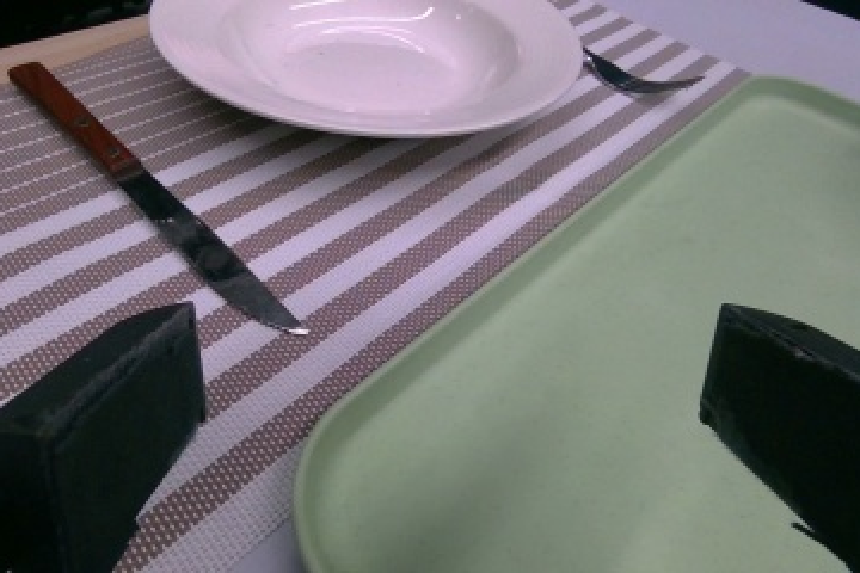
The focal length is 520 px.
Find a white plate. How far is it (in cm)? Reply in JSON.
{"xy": [385, 68], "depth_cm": 27.9}
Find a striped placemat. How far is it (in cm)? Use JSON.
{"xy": [376, 225], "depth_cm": 21.2}
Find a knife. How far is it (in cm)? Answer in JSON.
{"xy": [225, 270], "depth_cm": 18.6}
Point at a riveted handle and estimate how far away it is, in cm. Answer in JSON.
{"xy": [34, 79], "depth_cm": 23.9}
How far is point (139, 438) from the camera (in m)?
0.069
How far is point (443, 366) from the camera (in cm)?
17.0
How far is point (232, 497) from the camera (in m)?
0.140
